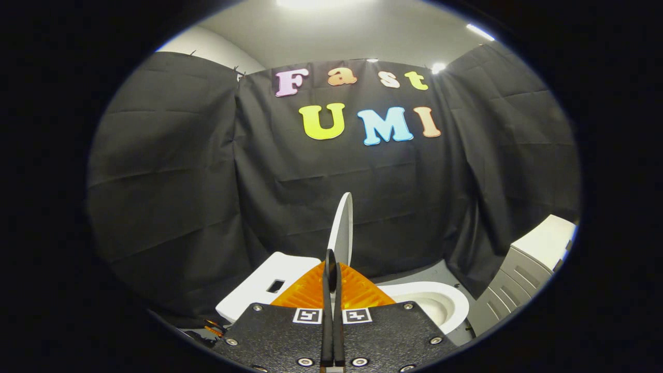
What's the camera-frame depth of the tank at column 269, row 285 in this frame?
14.7 inches
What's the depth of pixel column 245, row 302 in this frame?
10.9 inches
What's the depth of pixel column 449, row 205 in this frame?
45.5 inches
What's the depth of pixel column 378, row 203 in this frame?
45.2 inches
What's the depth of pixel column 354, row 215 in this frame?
45.1 inches
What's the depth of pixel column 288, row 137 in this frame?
42.7 inches
